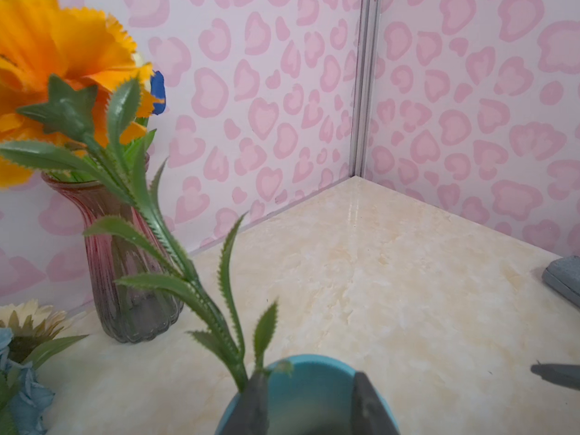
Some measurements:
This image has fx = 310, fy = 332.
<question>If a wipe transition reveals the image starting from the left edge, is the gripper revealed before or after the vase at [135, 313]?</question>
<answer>after</answer>
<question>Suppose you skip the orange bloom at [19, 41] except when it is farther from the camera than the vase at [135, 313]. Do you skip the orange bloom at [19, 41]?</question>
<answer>yes</answer>
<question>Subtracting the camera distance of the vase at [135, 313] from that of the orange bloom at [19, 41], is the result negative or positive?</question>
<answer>negative</answer>
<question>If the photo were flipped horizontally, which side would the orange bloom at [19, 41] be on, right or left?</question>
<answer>right</answer>
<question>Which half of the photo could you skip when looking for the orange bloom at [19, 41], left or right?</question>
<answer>right</answer>
